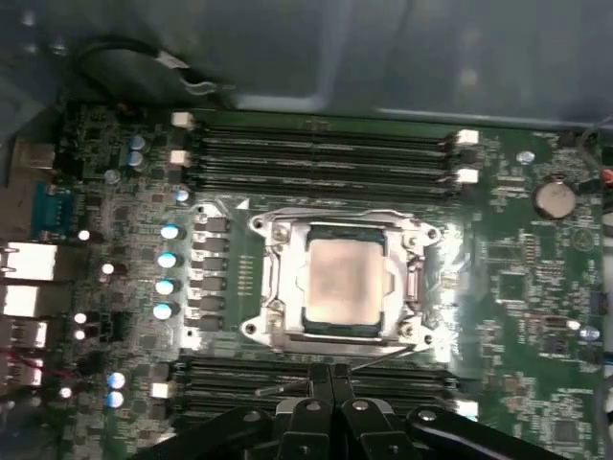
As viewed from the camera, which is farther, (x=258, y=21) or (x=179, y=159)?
(x=179, y=159)

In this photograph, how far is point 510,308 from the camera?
20.3cm

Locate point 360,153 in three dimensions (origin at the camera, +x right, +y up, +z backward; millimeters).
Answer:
(31, 44, -208)

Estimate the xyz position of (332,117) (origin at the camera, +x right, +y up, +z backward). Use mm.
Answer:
(16, 65, -210)

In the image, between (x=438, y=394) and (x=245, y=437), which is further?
(x=438, y=394)

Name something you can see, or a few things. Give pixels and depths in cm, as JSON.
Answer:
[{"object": "thin silvery metal cpu cover", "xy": [392, 251], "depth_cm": 19.9}, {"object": "pale silver-grey square cpu", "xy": [346, 281], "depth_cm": 19.5}]

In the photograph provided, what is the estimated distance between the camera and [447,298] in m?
0.203

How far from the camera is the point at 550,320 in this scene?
0.202 metres

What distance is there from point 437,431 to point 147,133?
196 mm

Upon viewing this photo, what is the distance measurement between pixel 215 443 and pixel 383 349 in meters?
0.121

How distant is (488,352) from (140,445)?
0.617 ft

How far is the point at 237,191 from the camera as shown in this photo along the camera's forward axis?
8.08 inches

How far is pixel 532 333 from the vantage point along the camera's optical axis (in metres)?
0.202

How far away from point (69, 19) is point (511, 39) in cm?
16.6

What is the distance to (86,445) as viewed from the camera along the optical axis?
194mm

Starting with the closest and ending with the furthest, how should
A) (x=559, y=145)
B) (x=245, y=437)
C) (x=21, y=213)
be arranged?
(x=245, y=437), (x=21, y=213), (x=559, y=145)

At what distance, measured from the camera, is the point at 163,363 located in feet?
0.594

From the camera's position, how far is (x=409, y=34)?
0.140 meters
